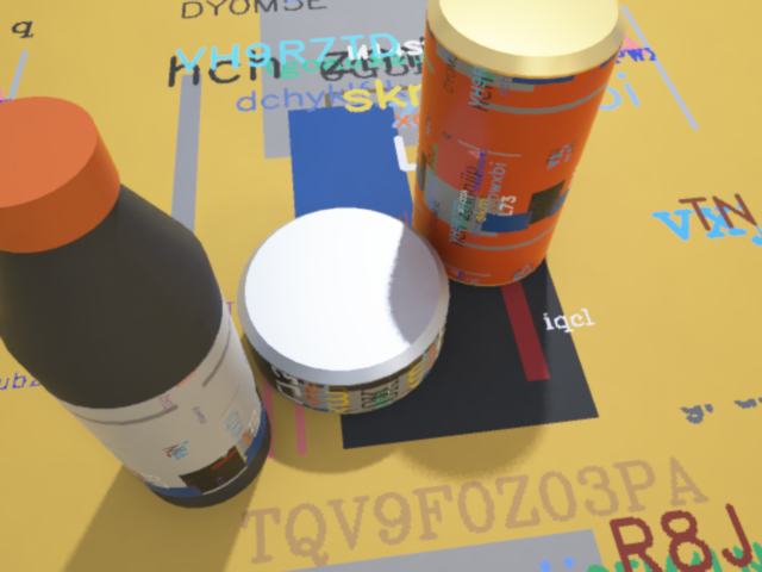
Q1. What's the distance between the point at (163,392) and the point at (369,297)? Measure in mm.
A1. 102

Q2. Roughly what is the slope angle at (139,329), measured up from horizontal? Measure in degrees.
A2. 67

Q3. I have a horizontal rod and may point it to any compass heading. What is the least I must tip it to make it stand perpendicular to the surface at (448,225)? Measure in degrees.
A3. 0

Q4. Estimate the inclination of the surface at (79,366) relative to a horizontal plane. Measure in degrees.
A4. 67

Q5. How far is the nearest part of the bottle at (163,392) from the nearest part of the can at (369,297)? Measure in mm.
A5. 7

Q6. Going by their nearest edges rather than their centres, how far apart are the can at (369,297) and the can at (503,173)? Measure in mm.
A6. 6

